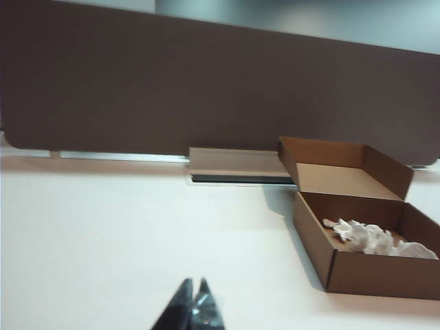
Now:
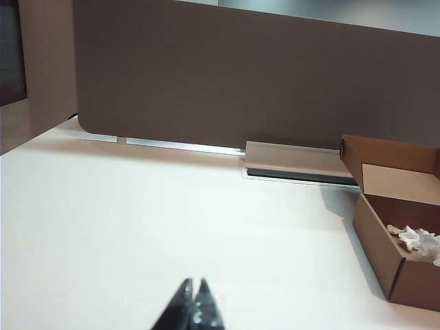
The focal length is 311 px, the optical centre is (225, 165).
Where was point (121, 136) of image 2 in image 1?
[54, 150]
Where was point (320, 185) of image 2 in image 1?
[261, 186]
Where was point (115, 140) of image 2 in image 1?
[48, 155]
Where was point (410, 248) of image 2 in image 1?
[344, 239]
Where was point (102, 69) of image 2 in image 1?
[28, 80]
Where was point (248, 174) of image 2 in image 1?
[193, 181]
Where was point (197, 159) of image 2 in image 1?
[140, 169]
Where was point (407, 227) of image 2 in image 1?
[340, 219]
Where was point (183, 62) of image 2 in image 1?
[117, 71]
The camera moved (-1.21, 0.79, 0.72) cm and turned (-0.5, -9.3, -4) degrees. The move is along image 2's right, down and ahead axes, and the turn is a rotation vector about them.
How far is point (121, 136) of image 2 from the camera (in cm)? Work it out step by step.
In image 1: (54, 150)
Lens distortion: small
Corrected for the turn = (54, 150) rotated by (0.5, 9.3, 4) degrees = (116, 139)
Parallax in x = 116 − 121 = -5 px, too small to triangulate
Depth by eye ≈ 79.5 cm
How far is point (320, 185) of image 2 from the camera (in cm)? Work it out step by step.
In image 1: (261, 186)
Lens distortion: small
Corrected for the turn = (261, 186) rotated by (0.5, 9.3, 4) degrees = (312, 188)
Parallax in x = 312 − 320 = -8 px, too small to triangulate
Depth by eye ≈ 69.4 cm
